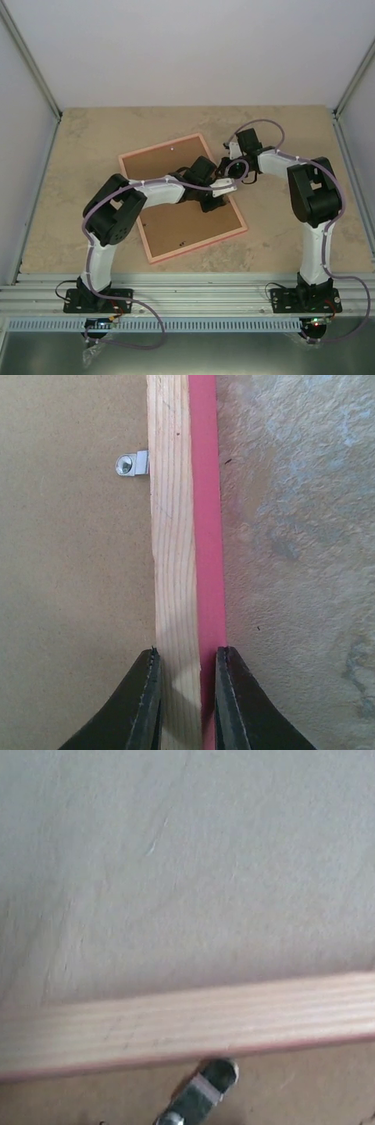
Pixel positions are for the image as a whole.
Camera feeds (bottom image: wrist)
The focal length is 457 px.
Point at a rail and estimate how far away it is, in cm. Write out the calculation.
Location: (150, 1027)
Edge pixels: (169, 994), (177, 1059)
Span in the image = √((177 − 169)² + (1059 − 994)²) = 65 px
Actual span ≈ 1.5 cm
Distance = focal length × actual span ÷ span in the image = 457 × 1.5 ÷ 65 = 10.5 cm
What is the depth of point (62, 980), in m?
0.12
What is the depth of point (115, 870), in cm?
12.8
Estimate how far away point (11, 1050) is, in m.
0.10
